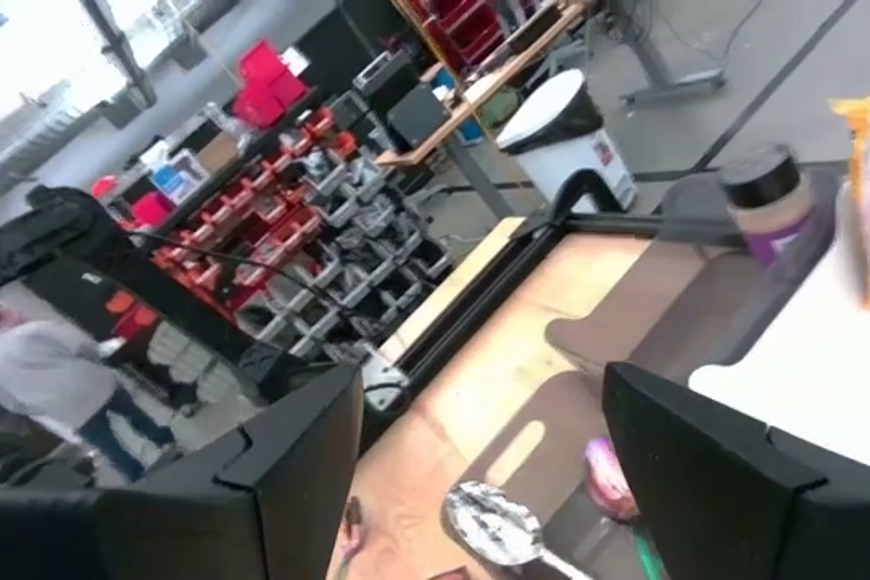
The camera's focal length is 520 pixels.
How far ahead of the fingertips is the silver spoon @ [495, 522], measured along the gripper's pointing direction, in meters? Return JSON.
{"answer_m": 0.16}
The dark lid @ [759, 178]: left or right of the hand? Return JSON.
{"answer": "right"}
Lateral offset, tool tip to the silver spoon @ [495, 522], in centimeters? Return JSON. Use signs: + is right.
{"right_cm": 3}
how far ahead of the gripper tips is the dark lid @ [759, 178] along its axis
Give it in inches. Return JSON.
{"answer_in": 9}
